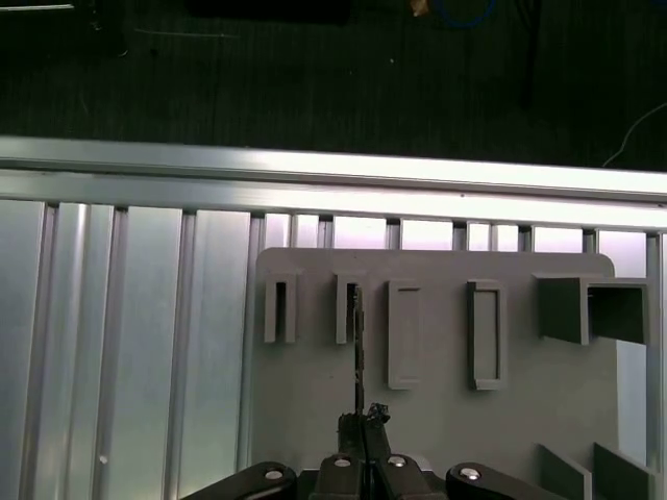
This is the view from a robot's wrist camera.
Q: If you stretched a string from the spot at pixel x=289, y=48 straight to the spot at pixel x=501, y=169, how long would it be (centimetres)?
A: Looks like 98.5 cm.
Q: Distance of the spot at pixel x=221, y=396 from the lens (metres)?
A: 0.233 m.
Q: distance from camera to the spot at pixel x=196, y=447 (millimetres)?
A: The spot at pixel x=196, y=447 sits about 231 mm away.
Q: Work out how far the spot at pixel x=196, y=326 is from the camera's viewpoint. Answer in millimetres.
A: Approximately 235 mm.
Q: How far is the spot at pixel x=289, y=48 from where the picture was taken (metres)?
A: Estimated at 1.073 m.
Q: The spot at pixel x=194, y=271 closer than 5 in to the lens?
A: No
